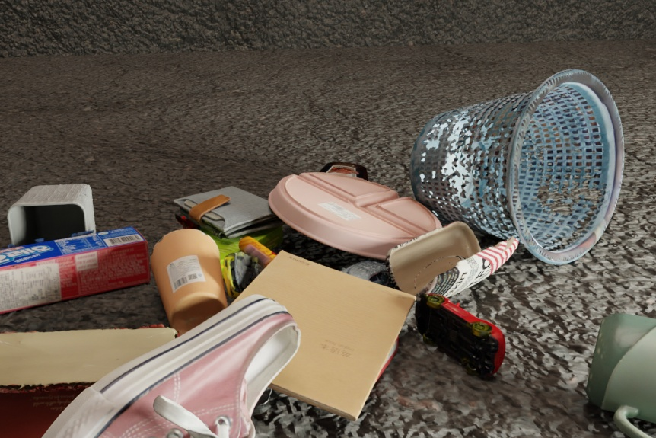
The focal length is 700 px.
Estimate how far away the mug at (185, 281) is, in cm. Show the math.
Endpoints: (173, 231), (203, 321)
True size ≈ 9.9 cm
Apparent size = √((203 − 173)² + (321 − 231)²) = 95 px
Distance = focal length × true size ÷ apparent size = 700 × 9.9 ÷ 95 = 72.9 cm
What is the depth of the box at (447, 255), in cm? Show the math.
Endpoints: (397, 286), (516, 238)
True size ≈ 14.3 cm
Apparent size = √((516 − 397)² + (286 − 238)²) = 128 px
Distance = focal length × true size ÷ apparent size = 700 × 14.3 ÷ 128 = 78.2 cm
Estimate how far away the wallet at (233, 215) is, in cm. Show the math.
Endpoints: (173, 200), (279, 222)
True size ≈ 14.1 cm
Apparent size = √((279 − 173)² + (222 − 200)²) = 108 px
Distance = focal length × true size ÷ apparent size = 700 × 14.1 ÷ 108 = 91.4 cm
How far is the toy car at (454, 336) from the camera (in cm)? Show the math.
Endpoints: (415, 309), (503, 360)
True size ≈ 9.6 cm
Apparent size = √((503 − 415)² + (360 − 309)²) = 102 px
Distance = focal length × true size ÷ apparent size = 700 × 9.6 ÷ 102 = 65.9 cm
